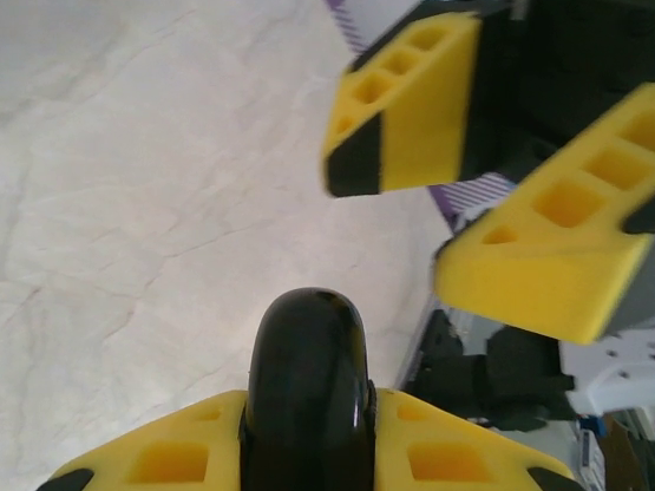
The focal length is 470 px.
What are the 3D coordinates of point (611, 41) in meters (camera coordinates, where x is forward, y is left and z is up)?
(0.129, -0.078, 0.056)

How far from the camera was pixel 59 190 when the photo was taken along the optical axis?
0.849 ft

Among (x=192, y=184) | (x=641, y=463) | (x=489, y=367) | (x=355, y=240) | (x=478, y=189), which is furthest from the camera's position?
(x=641, y=463)

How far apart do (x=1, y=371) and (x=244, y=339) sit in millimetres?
155

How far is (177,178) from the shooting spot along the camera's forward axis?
0.326 meters

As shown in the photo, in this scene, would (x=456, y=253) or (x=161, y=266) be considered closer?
(x=456, y=253)

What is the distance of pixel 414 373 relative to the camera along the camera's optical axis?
1.623 ft

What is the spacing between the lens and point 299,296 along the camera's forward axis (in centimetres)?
8.4

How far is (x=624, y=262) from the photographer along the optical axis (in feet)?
0.296

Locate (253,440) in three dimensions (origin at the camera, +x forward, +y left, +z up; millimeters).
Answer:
(68, 11, -29)

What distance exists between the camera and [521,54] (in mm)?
152

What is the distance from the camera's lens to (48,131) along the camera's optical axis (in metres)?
0.262

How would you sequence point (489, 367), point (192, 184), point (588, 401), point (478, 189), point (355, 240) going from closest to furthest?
point (192, 184)
point (588, 401)
point (489, 367)
point (355, 240)
point (478, 189)

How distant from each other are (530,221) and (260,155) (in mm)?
327

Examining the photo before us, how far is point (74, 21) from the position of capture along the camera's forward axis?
29.3cm

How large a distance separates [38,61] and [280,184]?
0.203 metres

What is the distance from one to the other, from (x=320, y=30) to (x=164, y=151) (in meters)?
0.302

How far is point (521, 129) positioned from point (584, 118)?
0.072 feet

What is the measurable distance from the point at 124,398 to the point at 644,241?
259mm

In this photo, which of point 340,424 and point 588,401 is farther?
point 588,401

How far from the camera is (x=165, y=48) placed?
1.141 ft

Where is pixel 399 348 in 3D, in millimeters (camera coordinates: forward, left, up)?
(493, -75, -109)

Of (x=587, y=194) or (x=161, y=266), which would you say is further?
(x=161, y=266)
